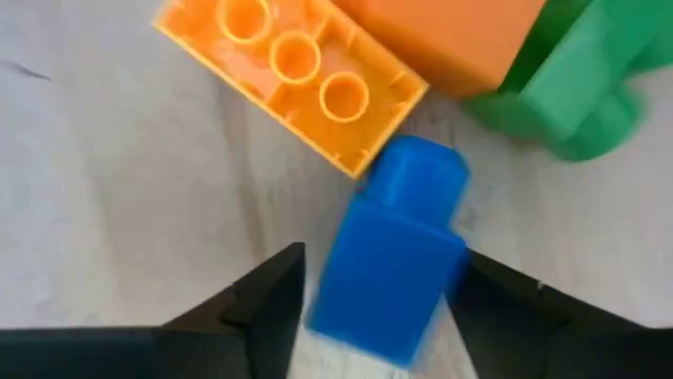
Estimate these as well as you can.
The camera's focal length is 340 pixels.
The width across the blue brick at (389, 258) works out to 1.2 inches.
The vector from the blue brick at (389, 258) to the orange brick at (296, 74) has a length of 2.0 inches.
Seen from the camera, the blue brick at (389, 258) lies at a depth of 3.2 inches.
